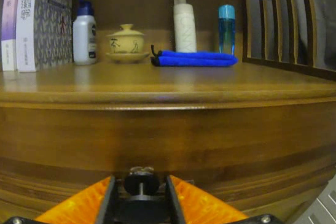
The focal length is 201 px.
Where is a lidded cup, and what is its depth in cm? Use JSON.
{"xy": [126, 41], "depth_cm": 34.7}
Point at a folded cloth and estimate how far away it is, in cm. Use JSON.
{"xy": [195, 59], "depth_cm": 31.2}
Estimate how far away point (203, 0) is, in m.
0.43
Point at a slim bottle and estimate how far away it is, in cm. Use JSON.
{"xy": [226, 29], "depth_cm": 36.5}
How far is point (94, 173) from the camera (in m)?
0.15
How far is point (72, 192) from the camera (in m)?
0.15
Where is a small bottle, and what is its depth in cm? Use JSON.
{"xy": [85, 33], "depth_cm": 32.8}
